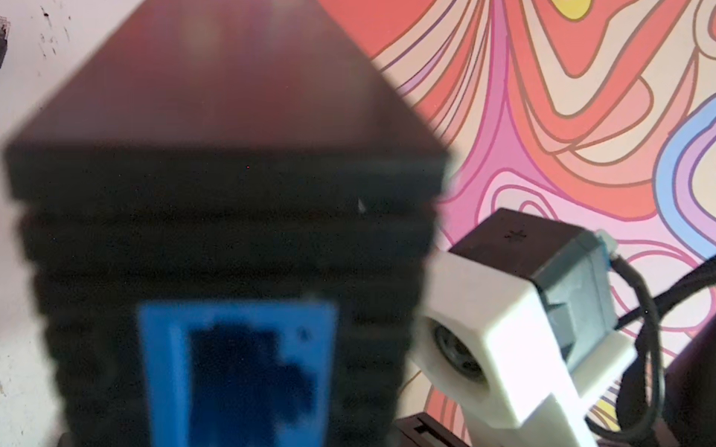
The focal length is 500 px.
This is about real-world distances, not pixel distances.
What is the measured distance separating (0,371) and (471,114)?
604 millimetres

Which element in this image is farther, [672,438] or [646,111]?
[646,111]

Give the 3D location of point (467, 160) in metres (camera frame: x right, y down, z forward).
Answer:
(0.134, -0.082, 0.705)

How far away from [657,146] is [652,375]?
55.6 cm

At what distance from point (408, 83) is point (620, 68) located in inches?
9.55

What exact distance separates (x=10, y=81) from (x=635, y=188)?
2.249ft

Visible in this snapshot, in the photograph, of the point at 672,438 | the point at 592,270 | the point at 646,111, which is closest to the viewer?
the point at 592,270

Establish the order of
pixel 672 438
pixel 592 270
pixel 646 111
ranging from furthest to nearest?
pixel 646 111, pixel 672 438, pixel 592 270

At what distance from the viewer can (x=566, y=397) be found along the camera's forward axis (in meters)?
0.15

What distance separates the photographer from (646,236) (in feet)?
2.29

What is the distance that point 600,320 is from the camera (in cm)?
15.6

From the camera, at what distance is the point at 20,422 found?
0.26m

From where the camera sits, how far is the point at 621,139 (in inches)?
27.25

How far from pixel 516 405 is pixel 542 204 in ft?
1.95

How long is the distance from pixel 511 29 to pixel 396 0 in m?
0.15

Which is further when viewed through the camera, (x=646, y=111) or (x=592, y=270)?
(x=646, y=111)

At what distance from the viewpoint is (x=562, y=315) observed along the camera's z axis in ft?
0.48

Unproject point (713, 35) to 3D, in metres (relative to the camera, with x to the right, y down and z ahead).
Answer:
(0.398, -0.212, 0.680)

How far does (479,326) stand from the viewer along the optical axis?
5.23 inches

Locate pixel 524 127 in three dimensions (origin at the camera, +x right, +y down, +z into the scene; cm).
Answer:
(20.0, -11.9, 69.9)

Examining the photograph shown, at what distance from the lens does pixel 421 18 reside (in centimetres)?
70.1

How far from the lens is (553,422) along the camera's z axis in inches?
6.02
